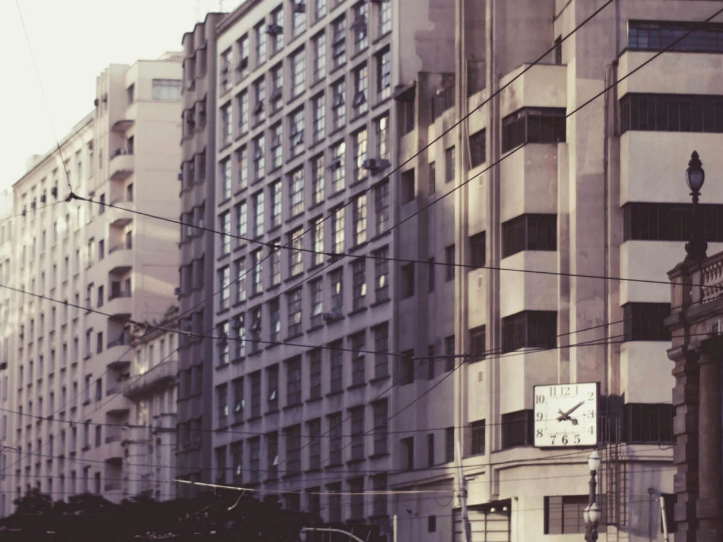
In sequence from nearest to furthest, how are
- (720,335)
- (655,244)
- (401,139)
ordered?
(720,335)
(655,244)
(401,139)

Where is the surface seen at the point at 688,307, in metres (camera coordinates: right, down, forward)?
(6.33, 0.70, 36.08)

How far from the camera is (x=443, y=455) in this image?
72485mm

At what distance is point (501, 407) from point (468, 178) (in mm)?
9265

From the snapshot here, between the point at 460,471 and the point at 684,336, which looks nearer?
the point at 684,336

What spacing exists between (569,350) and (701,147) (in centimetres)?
837

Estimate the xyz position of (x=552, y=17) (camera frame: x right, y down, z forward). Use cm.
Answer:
(744, -992, 7236)

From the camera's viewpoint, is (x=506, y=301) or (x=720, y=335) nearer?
(x=720, y=335)

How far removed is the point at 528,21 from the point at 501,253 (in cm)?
994

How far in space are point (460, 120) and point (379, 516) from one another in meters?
18.0

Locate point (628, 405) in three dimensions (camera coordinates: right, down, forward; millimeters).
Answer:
(9174, 4612, 63857)

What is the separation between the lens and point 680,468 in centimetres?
3675

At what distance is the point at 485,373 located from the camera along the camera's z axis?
226 ft

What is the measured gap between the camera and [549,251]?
218 feet

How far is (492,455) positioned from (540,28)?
55.9 ft

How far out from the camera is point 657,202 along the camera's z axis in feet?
212

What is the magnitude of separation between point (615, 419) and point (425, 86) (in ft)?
62.4

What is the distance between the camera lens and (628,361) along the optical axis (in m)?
63.9

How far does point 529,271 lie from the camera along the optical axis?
66.4 m

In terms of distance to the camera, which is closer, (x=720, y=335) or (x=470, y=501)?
(x=720, y=335)

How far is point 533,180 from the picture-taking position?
66918 millimetres

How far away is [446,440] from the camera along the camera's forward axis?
72182mm

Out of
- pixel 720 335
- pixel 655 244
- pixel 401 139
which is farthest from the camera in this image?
pixel 401 139
